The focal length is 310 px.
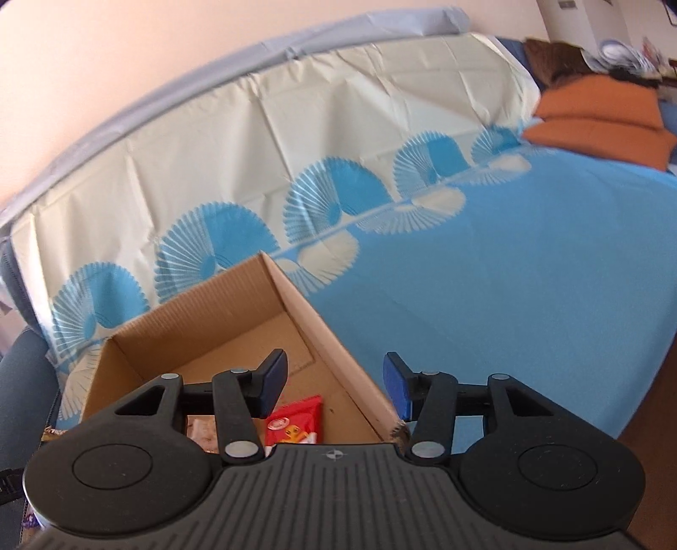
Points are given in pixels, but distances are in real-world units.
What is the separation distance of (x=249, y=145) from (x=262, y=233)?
20.0 centimetres

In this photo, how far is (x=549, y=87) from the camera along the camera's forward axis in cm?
76.0

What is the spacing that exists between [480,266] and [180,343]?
466mm

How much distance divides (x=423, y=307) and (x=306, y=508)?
0.400m

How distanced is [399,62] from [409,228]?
0.507 m

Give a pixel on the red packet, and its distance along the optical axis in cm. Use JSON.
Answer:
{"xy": [296, 419], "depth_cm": 28.1}

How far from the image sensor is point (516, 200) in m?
0.580

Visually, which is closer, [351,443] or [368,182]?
[351,443]

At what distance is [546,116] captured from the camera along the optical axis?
0.796 m

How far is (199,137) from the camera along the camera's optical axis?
23.40 inches

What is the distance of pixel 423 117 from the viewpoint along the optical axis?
0.748 meters

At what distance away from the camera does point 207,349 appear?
444 mm

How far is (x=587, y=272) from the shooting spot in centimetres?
34.8

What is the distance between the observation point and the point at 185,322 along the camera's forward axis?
0.416 metres

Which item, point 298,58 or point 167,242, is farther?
point 298,58

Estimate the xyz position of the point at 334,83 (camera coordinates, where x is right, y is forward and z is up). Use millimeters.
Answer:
(-3, 669, 494)

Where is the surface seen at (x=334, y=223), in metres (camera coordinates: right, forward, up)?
(-0.003, 0.700, 0.135)
